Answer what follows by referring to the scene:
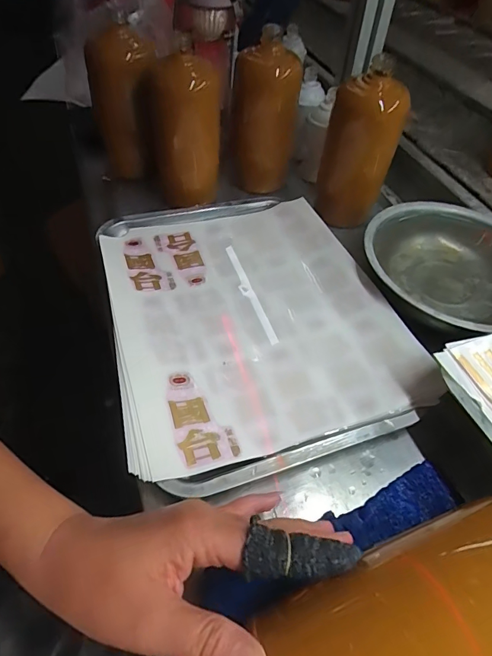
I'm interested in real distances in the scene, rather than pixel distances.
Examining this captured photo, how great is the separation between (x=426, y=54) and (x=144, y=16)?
0.86 metres

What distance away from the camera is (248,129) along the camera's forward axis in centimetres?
54.7

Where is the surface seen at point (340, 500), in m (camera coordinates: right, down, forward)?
(0.075, 0.136, 0.324)

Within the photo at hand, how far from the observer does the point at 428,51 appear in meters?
1.07

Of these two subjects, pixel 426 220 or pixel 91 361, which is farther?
pixel 91 361

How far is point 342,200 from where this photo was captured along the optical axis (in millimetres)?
546

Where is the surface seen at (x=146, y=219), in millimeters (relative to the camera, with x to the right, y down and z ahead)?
(-123, -134, 509)

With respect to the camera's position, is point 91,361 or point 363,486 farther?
point 91,361

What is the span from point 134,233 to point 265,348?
226mm

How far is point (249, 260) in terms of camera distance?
480 mm

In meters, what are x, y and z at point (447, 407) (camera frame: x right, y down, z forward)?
(0.177, 0.070, 0.361)

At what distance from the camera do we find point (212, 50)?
0.56 metres

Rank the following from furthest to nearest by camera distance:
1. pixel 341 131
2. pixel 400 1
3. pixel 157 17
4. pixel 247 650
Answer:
1. pixel 400 1
2. pixel 157 17
3. pixel 341 131
4. pixel 247 650

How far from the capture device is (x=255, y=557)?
20.4cm

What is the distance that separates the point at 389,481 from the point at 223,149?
1.514 ft

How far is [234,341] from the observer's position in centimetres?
41.0

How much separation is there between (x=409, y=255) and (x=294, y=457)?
0.30m

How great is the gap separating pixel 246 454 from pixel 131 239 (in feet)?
0.97

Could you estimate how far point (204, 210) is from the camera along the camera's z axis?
52.6 centimetres

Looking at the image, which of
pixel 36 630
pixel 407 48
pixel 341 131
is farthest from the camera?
pixel 407 48

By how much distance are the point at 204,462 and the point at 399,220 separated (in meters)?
0.36

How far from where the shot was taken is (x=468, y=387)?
1.074 ft

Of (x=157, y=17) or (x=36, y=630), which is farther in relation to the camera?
(x=157, y=17)
